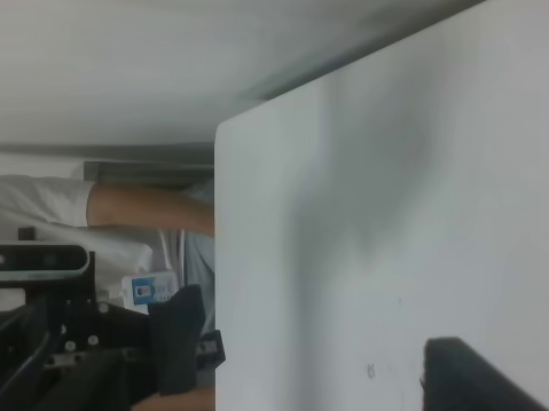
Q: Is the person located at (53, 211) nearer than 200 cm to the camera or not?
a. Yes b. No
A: a
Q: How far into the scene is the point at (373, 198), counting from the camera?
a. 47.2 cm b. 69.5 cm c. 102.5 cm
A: a
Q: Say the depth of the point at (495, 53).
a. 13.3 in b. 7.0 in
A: a
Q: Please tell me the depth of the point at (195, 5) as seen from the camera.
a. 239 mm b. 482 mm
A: b
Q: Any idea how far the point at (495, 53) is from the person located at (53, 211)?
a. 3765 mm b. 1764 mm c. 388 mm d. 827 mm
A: d
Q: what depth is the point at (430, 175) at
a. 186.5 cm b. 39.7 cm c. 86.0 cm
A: b
